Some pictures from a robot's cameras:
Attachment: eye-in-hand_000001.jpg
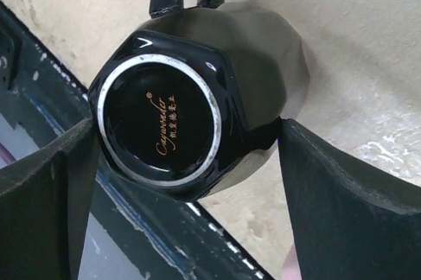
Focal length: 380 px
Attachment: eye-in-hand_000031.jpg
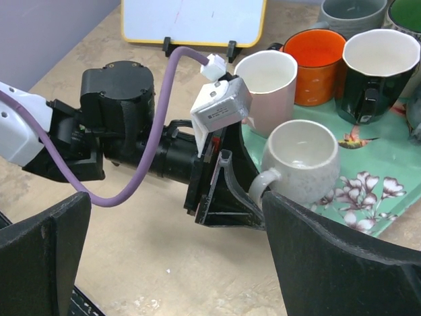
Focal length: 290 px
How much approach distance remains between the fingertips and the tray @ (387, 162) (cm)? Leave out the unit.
17.1

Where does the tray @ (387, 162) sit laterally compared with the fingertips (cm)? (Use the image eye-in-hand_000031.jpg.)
28.7 right

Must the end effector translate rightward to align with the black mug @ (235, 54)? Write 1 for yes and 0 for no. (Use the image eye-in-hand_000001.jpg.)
1

